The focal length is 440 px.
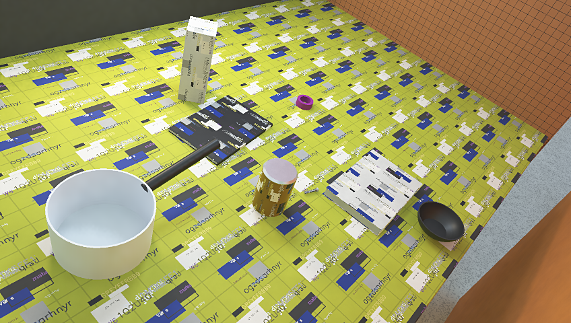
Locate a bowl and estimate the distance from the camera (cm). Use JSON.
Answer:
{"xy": [440, 222], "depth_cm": 106.0}

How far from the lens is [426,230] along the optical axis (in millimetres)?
990

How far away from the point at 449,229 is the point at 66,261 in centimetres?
81.3

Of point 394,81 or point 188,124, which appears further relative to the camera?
point 394,81

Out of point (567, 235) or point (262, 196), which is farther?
point (567, 235)

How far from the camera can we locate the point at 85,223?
2.635 feet

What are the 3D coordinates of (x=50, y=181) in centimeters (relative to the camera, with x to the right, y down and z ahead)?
(-45.4, 3.8, 85.4)

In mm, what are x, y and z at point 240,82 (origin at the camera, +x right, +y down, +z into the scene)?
(-129, -228, 1273)

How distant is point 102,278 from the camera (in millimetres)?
739

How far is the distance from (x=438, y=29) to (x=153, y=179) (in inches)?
50.40

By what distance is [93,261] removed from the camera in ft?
2.291

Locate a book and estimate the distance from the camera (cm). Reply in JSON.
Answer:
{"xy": [373, 191], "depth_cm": 104.9}

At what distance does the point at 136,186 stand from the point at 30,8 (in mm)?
584

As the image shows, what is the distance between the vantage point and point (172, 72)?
4.000ft

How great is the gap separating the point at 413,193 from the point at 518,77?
29.85 inches

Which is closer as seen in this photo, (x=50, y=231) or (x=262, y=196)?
(x=50, y=231)

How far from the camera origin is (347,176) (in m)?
1.062

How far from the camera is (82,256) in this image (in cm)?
68.8

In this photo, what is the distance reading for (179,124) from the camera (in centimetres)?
105.9
